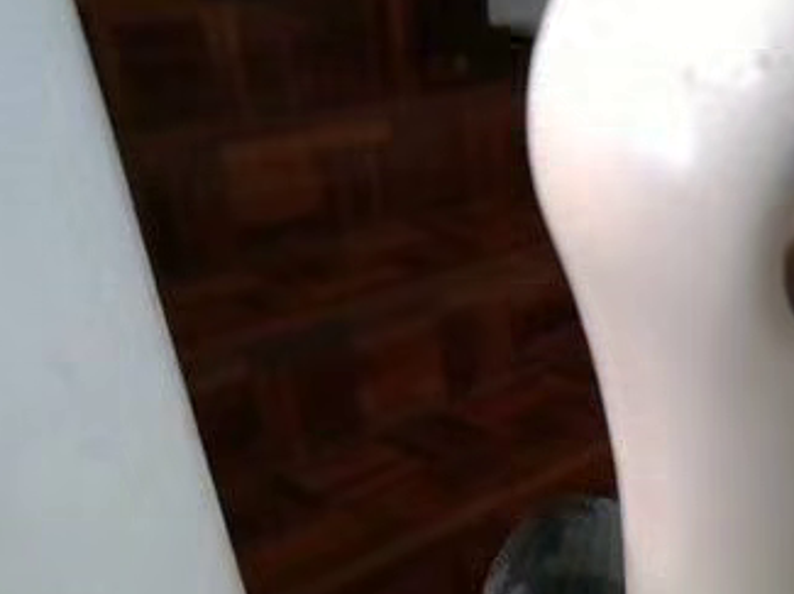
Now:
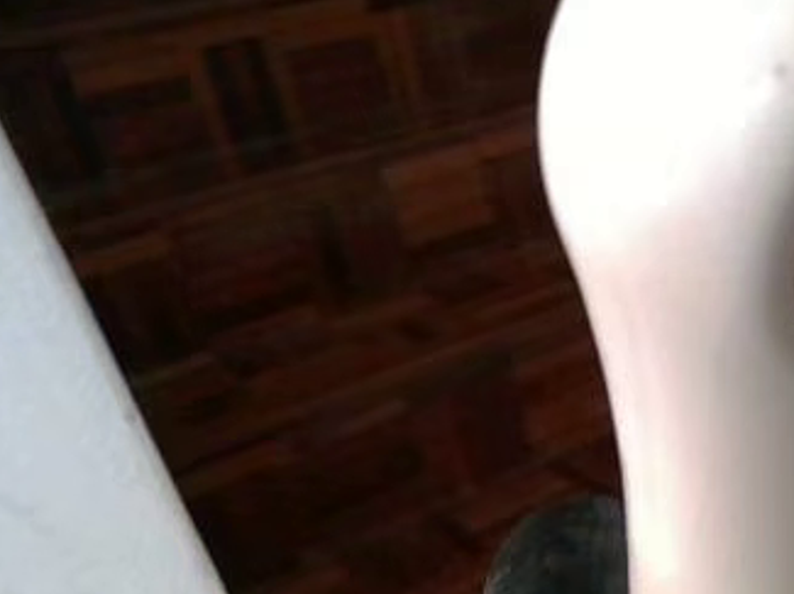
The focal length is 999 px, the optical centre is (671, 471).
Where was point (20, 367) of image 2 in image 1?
[75, 247]
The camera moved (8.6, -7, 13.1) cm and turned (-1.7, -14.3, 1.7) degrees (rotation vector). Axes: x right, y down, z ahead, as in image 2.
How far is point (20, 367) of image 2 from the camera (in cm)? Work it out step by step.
Match in image 1: (75, 247)
Lens distortion: small
Corrected for the turn = (75, 247) rotated by (1.7, 14.3, -1.7) degrees = (366, 254)
Parallax in x = 366 - 20 = 346 px
Pixels from centre = 366 - 671 = -305 px
Depth = (focal length · move right - pixels from centre · move ahead) / parallax = (999 · 8.6 - (-305) · 13.1) / 346 = (8591.4 - (-3995.5)) / 346 = 12586.9 / 346 = 36.4 cm
